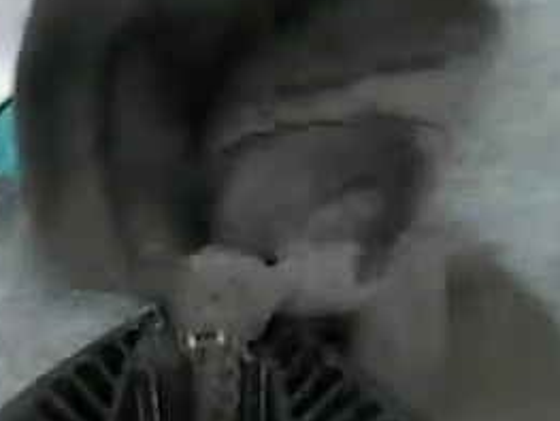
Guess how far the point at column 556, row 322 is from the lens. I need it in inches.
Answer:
about 9.2 in
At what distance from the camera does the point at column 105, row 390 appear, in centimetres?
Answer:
about 11.7 cm
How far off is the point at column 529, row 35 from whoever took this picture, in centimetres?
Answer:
about 22.4 cm
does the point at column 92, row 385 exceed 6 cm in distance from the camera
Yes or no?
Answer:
yes
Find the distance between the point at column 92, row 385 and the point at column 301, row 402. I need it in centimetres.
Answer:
about 2.5 cm
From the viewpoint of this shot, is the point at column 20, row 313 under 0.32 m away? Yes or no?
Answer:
yes
